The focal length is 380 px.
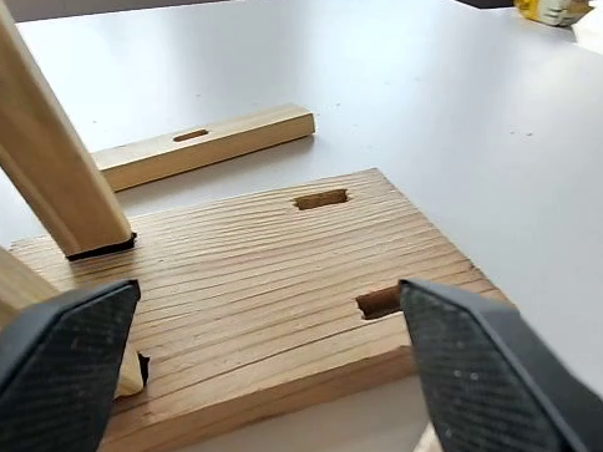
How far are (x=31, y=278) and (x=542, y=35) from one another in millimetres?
664

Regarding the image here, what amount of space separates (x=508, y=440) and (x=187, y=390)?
4.39 inches

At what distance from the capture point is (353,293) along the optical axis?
17.5cm

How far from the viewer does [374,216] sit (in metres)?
0.222

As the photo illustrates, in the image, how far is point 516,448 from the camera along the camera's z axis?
0.056 m

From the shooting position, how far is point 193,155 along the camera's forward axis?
0.970ft

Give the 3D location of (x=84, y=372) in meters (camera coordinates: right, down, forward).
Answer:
(-0.043, 0.029, 0.071)

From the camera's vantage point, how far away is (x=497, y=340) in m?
0.064

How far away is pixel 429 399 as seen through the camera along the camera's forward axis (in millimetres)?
84

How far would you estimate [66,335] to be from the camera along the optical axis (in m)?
0.067

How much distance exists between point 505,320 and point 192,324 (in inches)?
4.97

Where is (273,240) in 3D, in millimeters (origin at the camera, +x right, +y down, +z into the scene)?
(-16, 8, 205)

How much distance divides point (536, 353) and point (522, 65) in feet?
1.662

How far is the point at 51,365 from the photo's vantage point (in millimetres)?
61

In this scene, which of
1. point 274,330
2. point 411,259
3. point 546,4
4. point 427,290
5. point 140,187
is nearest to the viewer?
point 427,290

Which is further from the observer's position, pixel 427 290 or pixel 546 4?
pixel 546 4

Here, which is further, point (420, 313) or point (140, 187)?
point (140, 187)

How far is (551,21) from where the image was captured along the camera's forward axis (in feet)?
1.999

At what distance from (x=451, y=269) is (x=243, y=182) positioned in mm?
165

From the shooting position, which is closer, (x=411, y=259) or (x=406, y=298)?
(x=406, y=298)

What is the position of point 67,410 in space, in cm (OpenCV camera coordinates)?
(-4.3, 3.4, 6.4)

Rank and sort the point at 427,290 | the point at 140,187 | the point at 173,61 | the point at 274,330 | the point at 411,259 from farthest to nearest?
the point at 173,61, the point at 140,187, the point at 411,259, the point at 274,330, the point at 427,290

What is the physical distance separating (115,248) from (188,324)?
72 millimetres
